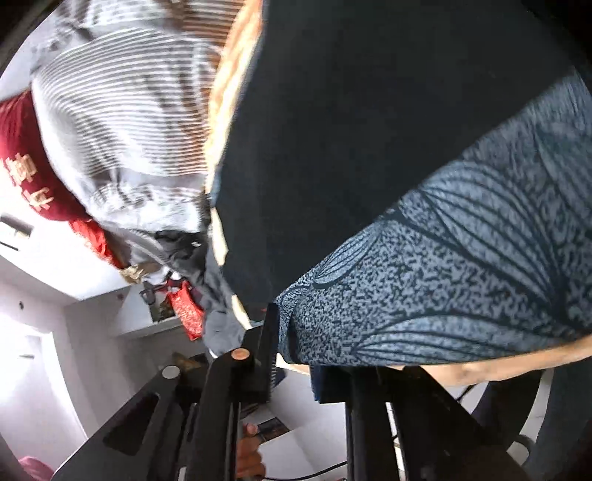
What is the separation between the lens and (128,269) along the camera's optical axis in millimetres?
1081

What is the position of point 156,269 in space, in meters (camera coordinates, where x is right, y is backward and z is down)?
(-0.810, -1.199, 0.107)

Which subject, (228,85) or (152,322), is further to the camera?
(152,322)

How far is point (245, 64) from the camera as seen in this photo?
0.841 feet

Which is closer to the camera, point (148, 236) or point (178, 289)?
point (148, 236)

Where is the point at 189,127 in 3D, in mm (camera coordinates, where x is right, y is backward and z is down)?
(-218, -405, -268)

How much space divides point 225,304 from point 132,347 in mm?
3690

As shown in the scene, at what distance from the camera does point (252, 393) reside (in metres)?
0.065

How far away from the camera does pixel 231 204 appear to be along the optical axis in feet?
1.155

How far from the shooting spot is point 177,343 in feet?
11.554

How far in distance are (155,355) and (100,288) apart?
2233mm

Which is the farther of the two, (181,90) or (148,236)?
(148,236)

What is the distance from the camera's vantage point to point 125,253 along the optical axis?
96.8 cm

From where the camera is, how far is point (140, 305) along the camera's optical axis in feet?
9.628

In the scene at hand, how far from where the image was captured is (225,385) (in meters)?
0.063

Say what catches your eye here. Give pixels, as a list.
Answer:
- red cloth (22,162)

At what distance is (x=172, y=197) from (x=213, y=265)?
281mm

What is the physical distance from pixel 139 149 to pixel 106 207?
1.053ft
